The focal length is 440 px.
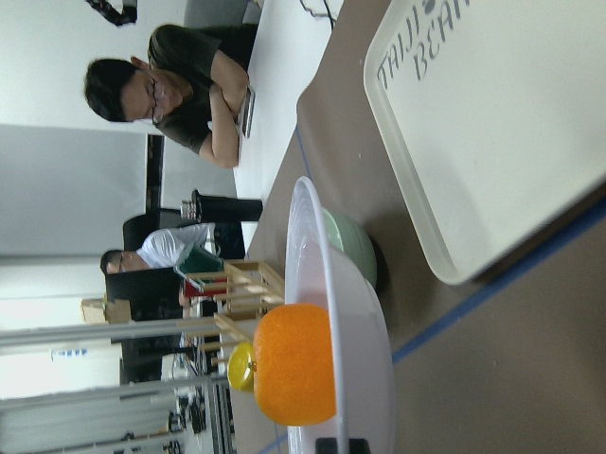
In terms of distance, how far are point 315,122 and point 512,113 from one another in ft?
1.17

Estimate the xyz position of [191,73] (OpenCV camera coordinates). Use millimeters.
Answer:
(-375, -512, 1468)

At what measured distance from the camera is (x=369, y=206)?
489 millimetres

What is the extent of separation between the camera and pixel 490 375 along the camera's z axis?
0.33 metres

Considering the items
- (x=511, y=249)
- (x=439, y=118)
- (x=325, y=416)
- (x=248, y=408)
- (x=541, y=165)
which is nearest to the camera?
(x=325, y=416)

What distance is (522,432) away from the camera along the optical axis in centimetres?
30.0

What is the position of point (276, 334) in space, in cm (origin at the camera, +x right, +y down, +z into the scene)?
(-1.3, 5.3, 21.1)

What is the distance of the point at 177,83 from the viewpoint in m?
1.44

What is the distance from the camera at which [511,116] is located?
303mm

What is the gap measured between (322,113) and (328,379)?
46.2 centimetres

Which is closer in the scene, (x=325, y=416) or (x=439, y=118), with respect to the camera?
(x=325, y=416)

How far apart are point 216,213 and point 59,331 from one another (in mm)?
507

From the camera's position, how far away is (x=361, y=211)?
0.51m

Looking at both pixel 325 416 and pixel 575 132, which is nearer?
pixel 325 416

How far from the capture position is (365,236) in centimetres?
45.7

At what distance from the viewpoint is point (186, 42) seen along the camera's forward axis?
1.42 metres

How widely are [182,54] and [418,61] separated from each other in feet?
3.96

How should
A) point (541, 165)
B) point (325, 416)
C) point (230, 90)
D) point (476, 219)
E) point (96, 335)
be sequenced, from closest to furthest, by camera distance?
point (325, 416) < point (541, 165) < point (476, 219) < point (96, 335) < point (230, 90)

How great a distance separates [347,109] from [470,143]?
22.4cm

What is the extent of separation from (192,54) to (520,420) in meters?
1.41

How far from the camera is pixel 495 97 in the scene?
316mm

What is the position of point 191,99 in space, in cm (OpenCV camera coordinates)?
(-38.5, -43.5, 151.0)

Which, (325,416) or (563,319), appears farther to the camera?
(563,319)
